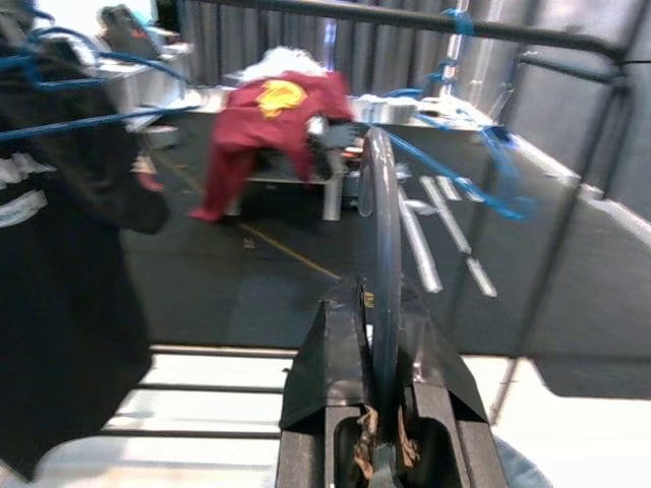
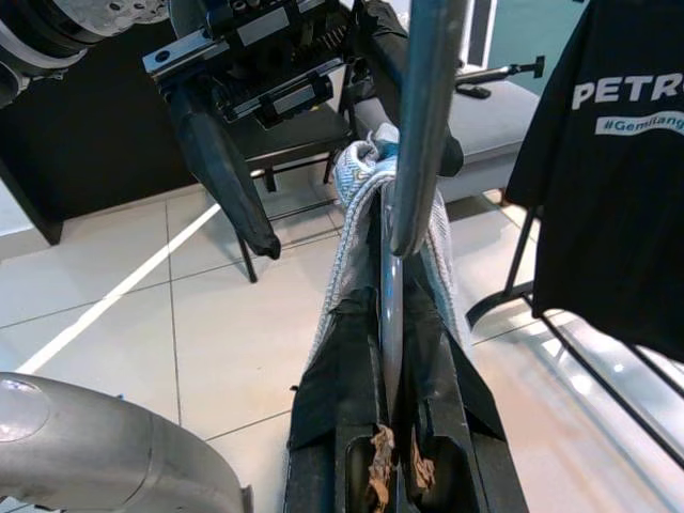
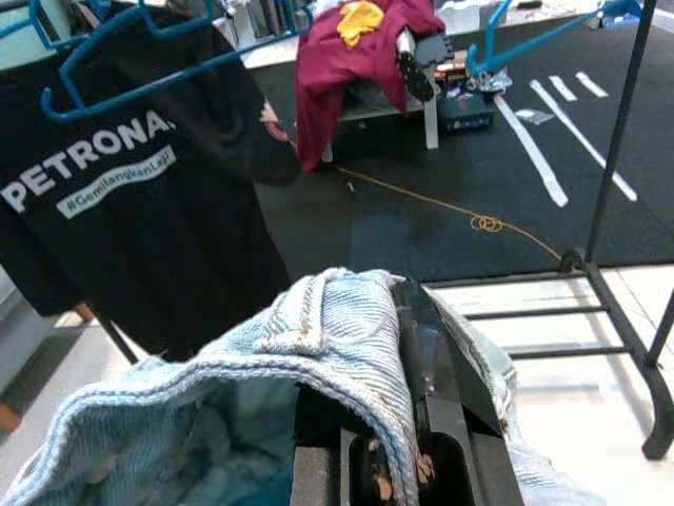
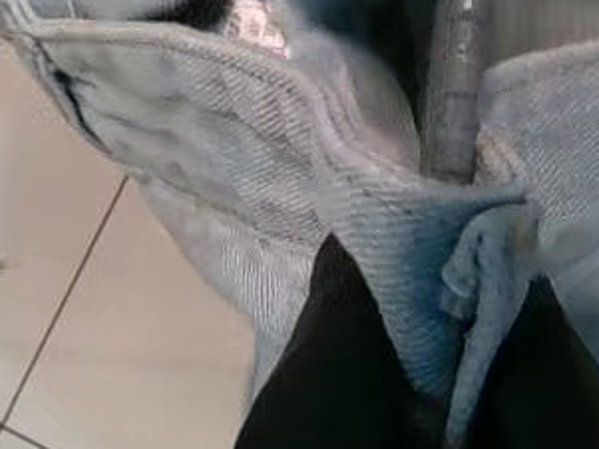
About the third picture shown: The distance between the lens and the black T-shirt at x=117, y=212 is 0.604 metres.
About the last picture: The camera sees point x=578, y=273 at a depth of 0.113 metres.
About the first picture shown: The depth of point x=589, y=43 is 0.560 metres.
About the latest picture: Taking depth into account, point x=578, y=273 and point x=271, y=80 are 0.053 metres apart.
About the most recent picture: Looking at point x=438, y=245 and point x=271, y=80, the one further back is point x=271, y=80.
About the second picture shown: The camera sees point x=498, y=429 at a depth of 0.063 metres.
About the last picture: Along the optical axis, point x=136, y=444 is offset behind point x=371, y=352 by 0.697 metres.
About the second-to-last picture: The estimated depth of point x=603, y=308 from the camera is 0.896 metres.
